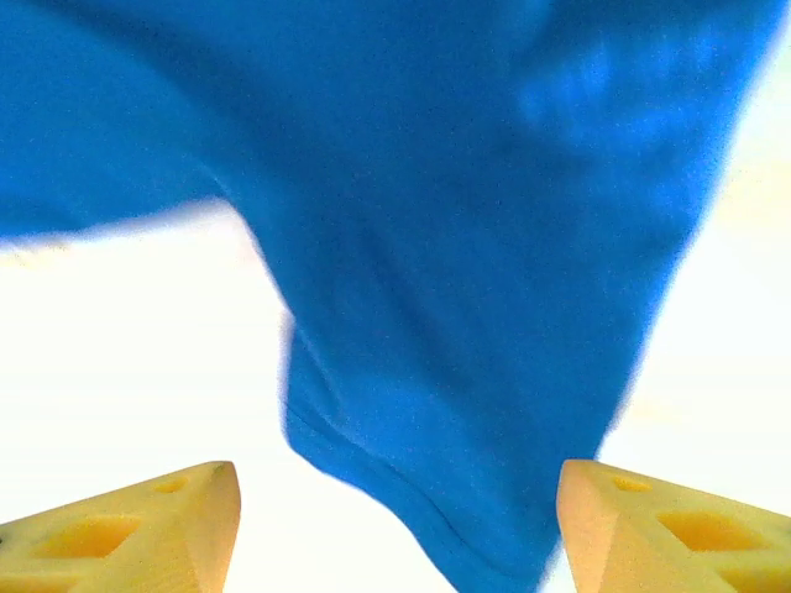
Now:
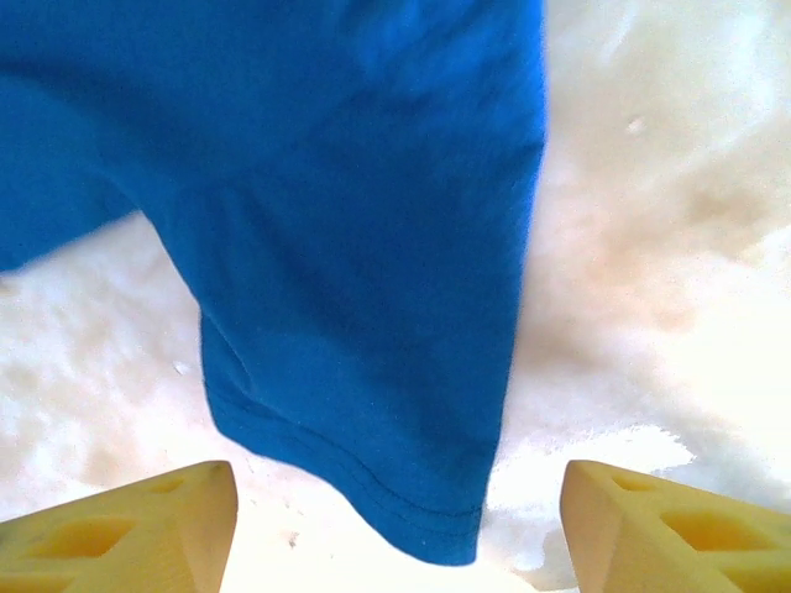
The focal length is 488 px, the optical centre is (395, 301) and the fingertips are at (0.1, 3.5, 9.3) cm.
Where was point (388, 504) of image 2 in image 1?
[458, 551]
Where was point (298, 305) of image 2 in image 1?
[404, 354]
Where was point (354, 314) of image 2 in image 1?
[459, 365]
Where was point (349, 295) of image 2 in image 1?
[458, 351]
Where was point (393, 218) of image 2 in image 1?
[519, 274]
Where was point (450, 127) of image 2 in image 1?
[603, 198]
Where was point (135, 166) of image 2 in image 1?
[238, 164]
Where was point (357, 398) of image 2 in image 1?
[447, 450]
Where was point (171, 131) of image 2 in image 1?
[288, 139]
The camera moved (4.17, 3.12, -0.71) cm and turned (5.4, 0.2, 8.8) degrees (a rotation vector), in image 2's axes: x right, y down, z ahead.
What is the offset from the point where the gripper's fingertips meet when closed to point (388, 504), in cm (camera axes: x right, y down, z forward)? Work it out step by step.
Same point in image 1: (458, 551)
Lens distortion: small
Corrected for the turn = (458, 551) rotated by (-5.4, -0.2, -8.8) degrees = (503, 598)
Shift in x = 503 - 388 = 115 px
Pixels from centre = 503 - 395 = 108 px
Depth = (focal length * move right - pixels from centre * move ahead) / shift = (488 * 4.17 - 108 * (-0.71)) / 115 = (2034.96 - (-76.68)) / 115 = 2111.64 / 115 = 18.4 cm
Right of the camera = (x - centre x) * depth / focal length = (388 - 395) * 18.4 / 488 = -0.3 cm
Down from the camera = (y - centre y) * depth / focal length = (504 - 301) * 18.4 / 488 = 7.7 cm
Offset = (right, down, depth) - fingertips = (-0.3, 7.7, 18.4) - (0.1, 3.5, 9.3) = (-0.4, 4.2, 9.1) cm
Between the fingers? no
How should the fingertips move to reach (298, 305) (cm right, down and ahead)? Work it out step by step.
Same point in image 1: (404, 354)
Lens distortion: small
Corrected for the turn = (404, 354) rotated by (-5.4, -0.2, -8.8) degrees = (414, 399)
Shift in x = 414 - 298 = 116 px
Pixels from centre = 414 - 395 = 19 px
Depth = (focal length * move right - pixels from centre * move ahead) / shift = (488 * 4.17 - 19 * (-0.71)) / 116 = (2034.96 - (-13.49)) / 116 = 2048.45 / 116 = 17.7 cm
Right of the camera = (x - centre x) * depth / focal length = (298 - 395) * 17.7 / 488 = -3.5 cm
Down from the camera = (y - centre y) * depth / focal length = (305 - 301) * 17.7 / 488 = 0.1 cm
Offset = (right, down, depth) - fingertips = (-3.5, 0.1, 17.7) - (0.1, 3.5, 9.3) = (-3.6, -3.4, 8.4) cm
Between the fingers? no
